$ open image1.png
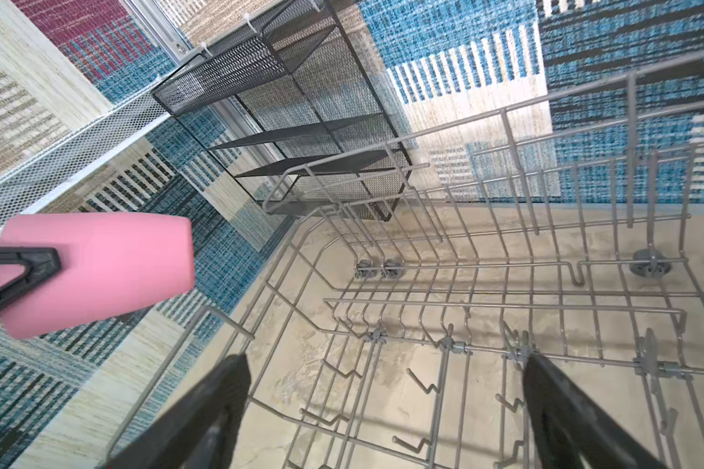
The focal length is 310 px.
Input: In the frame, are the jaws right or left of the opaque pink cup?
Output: right
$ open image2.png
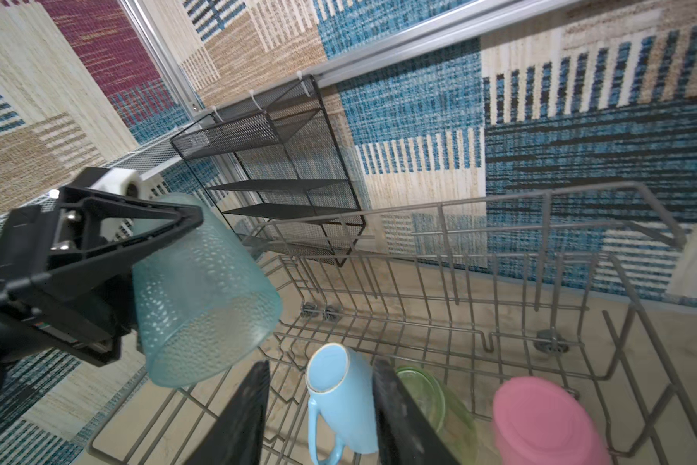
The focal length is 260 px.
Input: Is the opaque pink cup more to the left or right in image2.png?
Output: right
